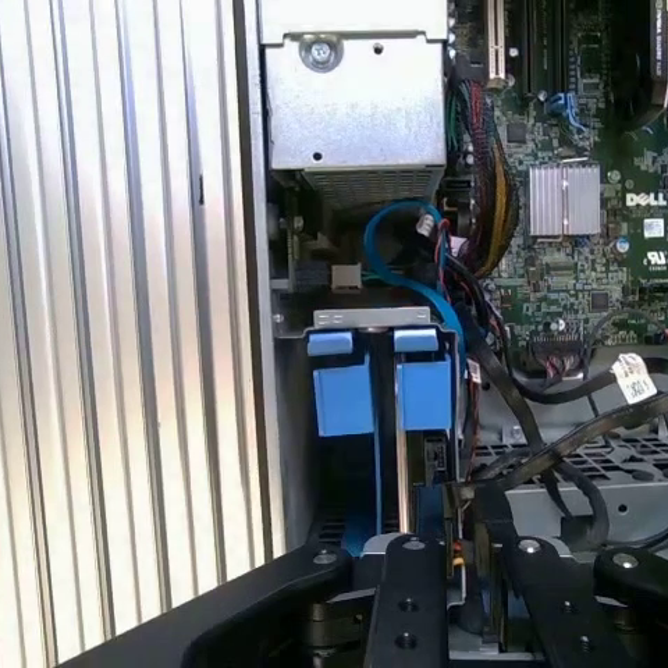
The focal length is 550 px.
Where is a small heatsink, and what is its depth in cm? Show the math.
Location: (565, 199)
Endpoints: (564, 162), (564, 235)
Size in the image = 235 - 162 = 73 px
Actual size ~ 4.4 cm
Distance from the camera = focal length * actual size / size in the image = 550 * 4.4 / 73 = 33.2 cm
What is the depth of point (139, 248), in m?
0.36
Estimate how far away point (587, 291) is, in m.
0.35
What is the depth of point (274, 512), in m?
0.20
